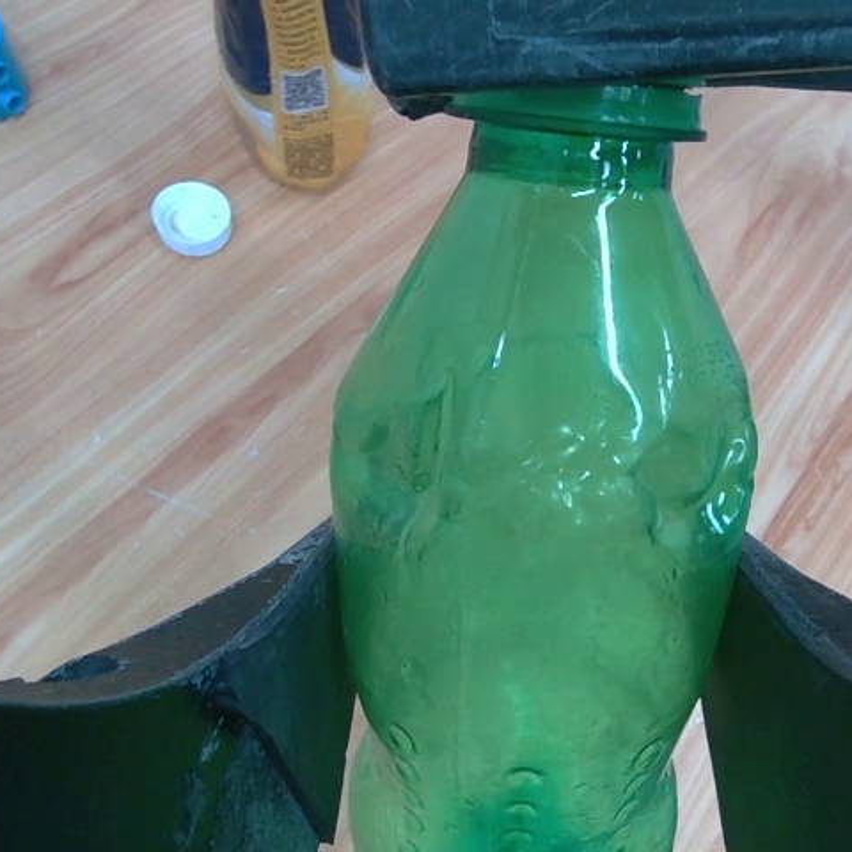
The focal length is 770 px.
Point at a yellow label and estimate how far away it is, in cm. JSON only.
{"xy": [295, 80], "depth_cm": 28.4}
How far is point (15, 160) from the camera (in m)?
0.318
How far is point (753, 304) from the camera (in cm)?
39.2
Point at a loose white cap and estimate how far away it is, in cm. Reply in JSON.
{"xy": [192, 219], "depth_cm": 31.8}
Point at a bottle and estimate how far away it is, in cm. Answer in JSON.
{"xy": [540, 442], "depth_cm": 9.3}
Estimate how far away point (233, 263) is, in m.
0.327
